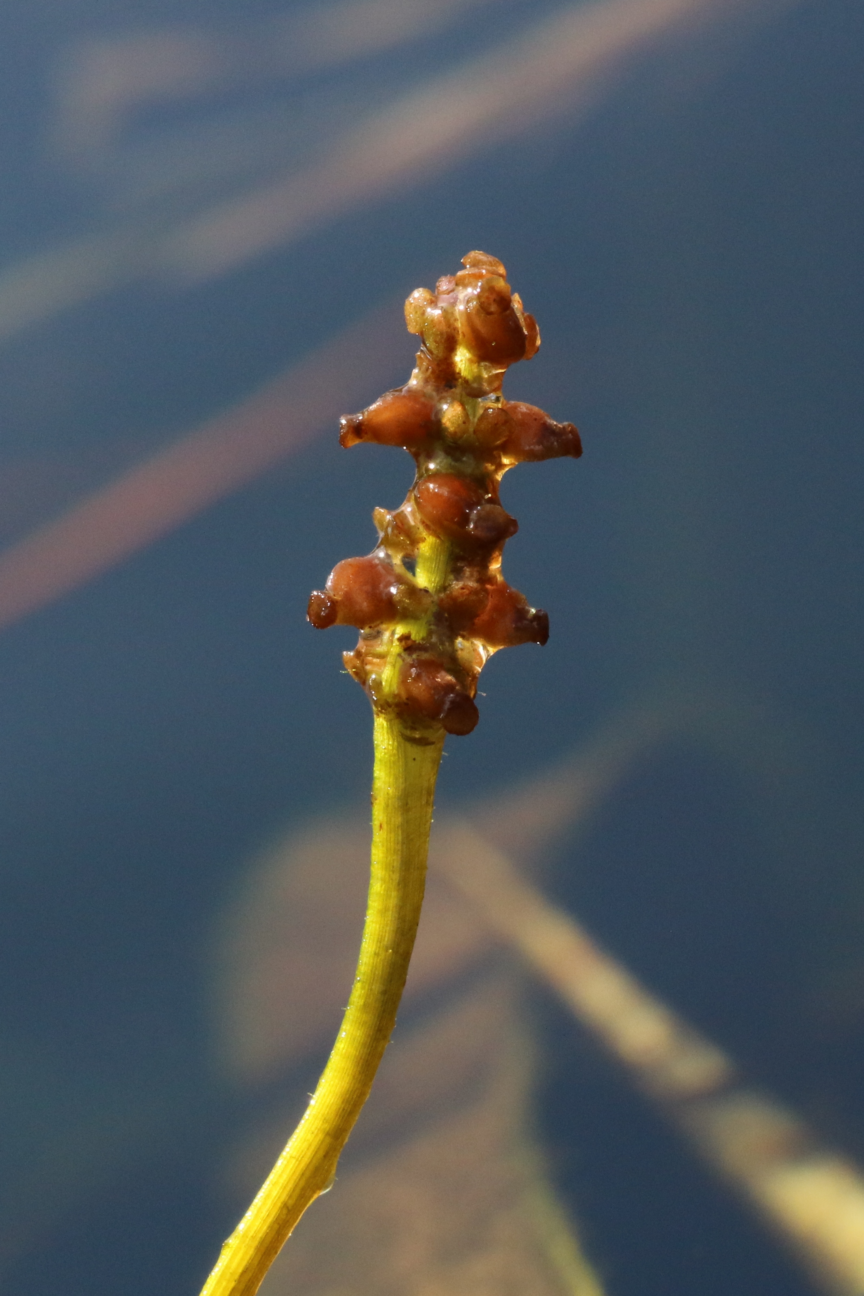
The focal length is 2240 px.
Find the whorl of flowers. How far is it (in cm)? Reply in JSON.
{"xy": [444, 508], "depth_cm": 7.5}
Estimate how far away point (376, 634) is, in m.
0.08
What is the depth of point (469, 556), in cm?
7.7
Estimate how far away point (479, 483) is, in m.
0.08
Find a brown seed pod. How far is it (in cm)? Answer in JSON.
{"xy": [461, 512], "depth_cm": 7.5}
